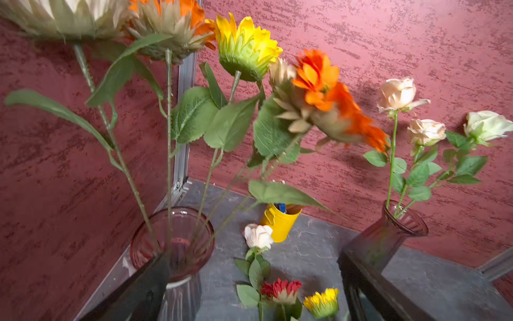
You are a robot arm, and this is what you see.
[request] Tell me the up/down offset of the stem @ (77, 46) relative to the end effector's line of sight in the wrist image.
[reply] 9.9 cm up
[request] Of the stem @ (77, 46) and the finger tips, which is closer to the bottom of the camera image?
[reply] the finger tips
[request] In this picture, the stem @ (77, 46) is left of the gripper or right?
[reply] left
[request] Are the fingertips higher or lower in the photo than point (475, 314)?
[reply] higher
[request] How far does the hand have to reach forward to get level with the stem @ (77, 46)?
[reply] ~11.4 cm
